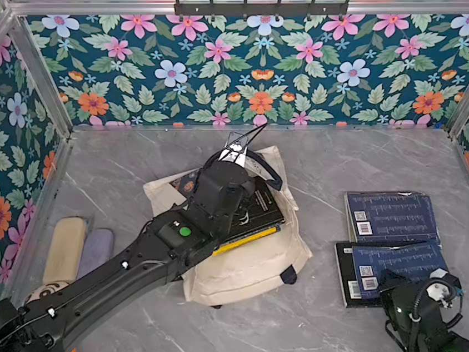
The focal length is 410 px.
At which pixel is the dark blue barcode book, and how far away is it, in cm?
(398, 216), 97.2 cm
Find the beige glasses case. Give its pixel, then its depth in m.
(68, 239), 0.954 m
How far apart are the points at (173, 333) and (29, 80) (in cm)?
74.7
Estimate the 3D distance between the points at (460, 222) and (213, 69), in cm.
75.3
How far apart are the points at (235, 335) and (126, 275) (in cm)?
44.0
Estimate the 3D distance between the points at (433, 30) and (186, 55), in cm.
63.0
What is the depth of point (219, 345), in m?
0.841
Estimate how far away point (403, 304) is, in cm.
65.5
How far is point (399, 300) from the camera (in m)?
0.666
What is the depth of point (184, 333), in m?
0.856
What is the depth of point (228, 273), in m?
0.919
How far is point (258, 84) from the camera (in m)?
1.157
